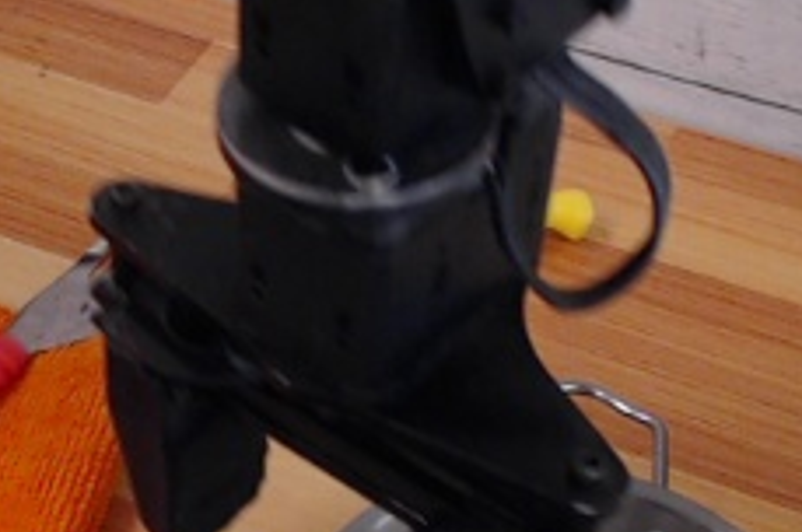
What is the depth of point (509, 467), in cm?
31.1
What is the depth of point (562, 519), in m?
0.32
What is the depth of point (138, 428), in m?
0.36
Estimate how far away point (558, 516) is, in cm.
31.6
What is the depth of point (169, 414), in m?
0.36
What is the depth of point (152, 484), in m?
0.37
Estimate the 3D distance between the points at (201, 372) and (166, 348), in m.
0.009
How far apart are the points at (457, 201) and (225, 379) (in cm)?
6.3
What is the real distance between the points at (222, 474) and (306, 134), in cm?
10.2
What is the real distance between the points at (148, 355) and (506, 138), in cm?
7.4
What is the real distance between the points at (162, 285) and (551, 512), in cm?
7.5
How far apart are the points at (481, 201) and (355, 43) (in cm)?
4.6
